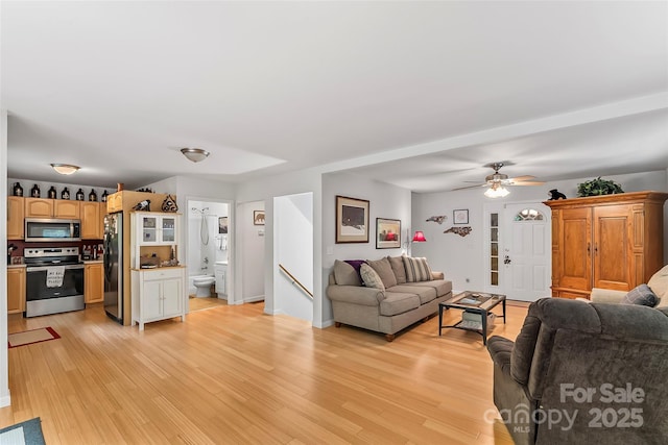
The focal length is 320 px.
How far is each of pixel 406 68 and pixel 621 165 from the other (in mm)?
4500

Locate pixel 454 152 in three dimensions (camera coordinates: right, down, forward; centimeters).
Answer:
(136, -79, 358)

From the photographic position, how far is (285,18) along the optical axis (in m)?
1.49

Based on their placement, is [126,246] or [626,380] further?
[126,246]

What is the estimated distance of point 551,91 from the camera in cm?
225

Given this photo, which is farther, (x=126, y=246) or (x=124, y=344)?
(x=126, y=246)

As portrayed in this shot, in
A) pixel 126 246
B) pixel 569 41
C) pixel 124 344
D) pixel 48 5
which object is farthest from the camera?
pixel 126 246

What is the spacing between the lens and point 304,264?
5508 mm

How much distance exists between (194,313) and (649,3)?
617cm

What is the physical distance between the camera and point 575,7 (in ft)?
4.67

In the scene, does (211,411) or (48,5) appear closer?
(48,5)

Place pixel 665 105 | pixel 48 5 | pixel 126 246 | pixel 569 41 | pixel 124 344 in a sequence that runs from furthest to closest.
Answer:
pixel 126 246
pixel 124 344
pixel 665 105
pixel 569 41
pixel 48 5

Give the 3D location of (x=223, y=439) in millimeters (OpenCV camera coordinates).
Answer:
(-736, 1451, 2115)

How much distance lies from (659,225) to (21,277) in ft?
32.2

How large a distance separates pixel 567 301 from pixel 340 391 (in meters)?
1.93

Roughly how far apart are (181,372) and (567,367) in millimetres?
3174

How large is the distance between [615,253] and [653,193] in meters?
0.93

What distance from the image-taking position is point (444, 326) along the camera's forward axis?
14.0ft

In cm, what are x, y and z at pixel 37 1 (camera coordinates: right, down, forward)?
(-127, -95, 136)

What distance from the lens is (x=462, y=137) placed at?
3.24m

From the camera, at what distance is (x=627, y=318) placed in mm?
1457

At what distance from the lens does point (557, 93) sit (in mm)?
2279

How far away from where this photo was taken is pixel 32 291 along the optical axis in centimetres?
518
